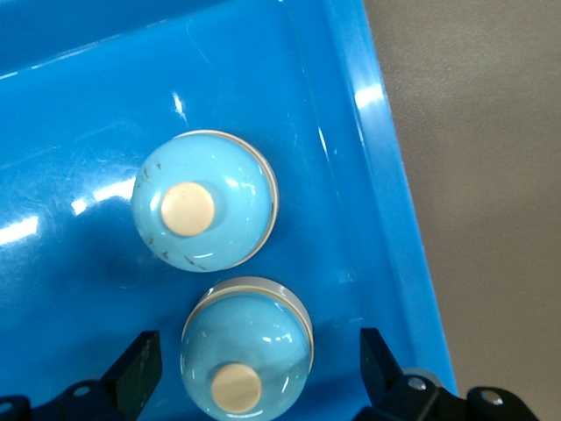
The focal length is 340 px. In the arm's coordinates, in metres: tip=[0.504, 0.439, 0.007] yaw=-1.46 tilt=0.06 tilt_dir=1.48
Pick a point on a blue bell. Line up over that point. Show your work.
Blue bell: at (246, 346)
Where the gripper would land: (260, 335)
Gap right in the picture ≈ -0.002 m
Gap up in the picture ≈ 0.010 m, after correcting for the viewing angle (in raw pixels, the point is below the landing spot)
Picture right, in the arm's axes = (cos(yaw), sin(yaw)) = (cos(-1.46), sin(-1.46)) = (0.111, -0.994)
Picture up, in the arm's axes = (-sin(yaw), cos(yaw)) = (0.994, 0.111)
Move = gap right * picture right + gap up * picture up = -0.002 * (0.111, -0.994) + 0.010 * (0.994, 0.111) = (0.010, 0.003) m
Target = tip + move = (0.504, 0.439) + (0.010, 0.003) = (0.514, 0.442) m
Length of the move = sqrt(0.010^2 + 0.003^2) = 0.010 m
Lined up already (within 0.02 m)? 0.010 < 0.02, so yes
